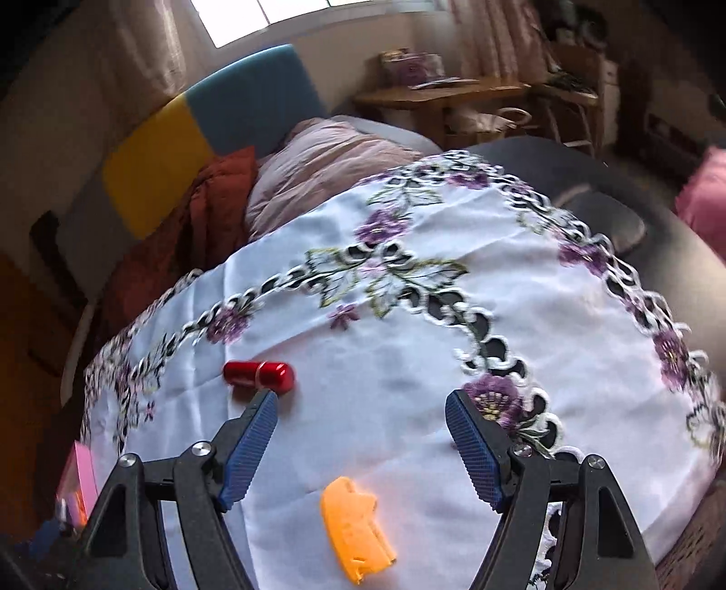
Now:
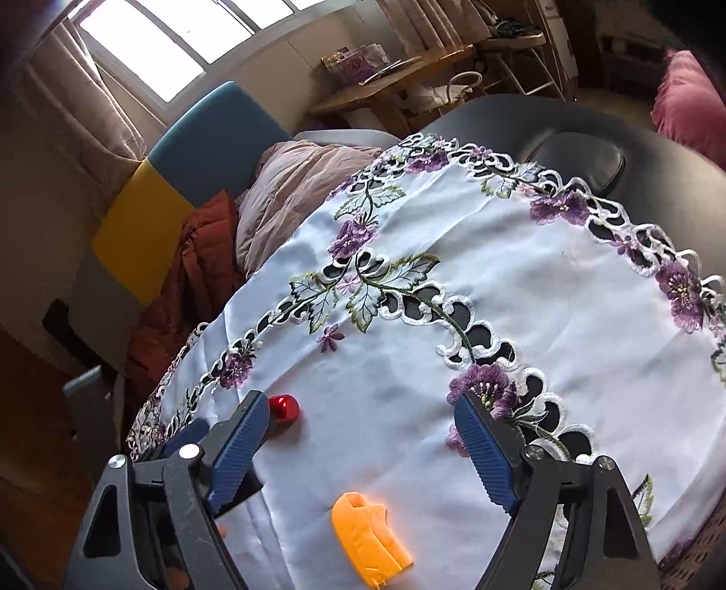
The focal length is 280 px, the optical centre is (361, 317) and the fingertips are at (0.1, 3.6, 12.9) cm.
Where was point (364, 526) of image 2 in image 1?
[358, 514]
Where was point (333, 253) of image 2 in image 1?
[359, 235]
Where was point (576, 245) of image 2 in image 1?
[593, 293]
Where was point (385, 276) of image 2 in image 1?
[411, 271]
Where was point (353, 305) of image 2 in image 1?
[374, 290]
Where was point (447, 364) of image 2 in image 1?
[461, 367]
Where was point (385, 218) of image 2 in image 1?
[419, 218]
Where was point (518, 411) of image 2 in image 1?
[522, 425]
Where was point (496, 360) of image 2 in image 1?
[509, 374]
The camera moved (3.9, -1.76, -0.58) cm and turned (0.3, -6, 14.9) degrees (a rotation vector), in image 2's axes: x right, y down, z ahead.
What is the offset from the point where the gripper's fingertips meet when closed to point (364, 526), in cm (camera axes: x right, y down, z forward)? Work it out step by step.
Match in image 1: (358, 514)
Lens distortion: too large to triangulate
Depth by eye ~ 13.3 cm
Right of the camera ~ 0.2 cm
Down from the camera ~ 12.4 cm
Offset = (right, down, depth) - fingertips = (0.2, 12.4, 13.3) - (0.1, 3.6, 12.9) = (0.1, 8.8, 0.4) cm
Is that point where the fingertips would close? no
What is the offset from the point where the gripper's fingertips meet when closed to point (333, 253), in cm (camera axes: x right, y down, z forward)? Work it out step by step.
Match in image 1: (359, 235)
Lens distortion: small
With the camera's turn undone = (359, 235) rotated by (-0.3, 6, -14.9) degrees = (367, 236)
Shift in x = 367 - 333 = 34 px
Pixels from centre = 367 - 361 = 6 px
Depth = (focal length * move right - pixels from centre * move ahead) / shift = (280 * 3.9 - 6 * (-0.58)) / 34 = (1092 - (-3.48)) / 34 = 1095.48 / 34 = 32.2 cm
Right of the camera ~ -3.3 cm
Down from the camera ~ -7.6 cm
Offset = (right, down, depth) - fingertips = (-3.3, -7.6, 32.2) - (0.1, 3.6, 12.9) = (-3.4, -11.2, 19.3) cm
Is that point where the fingertips would close? no
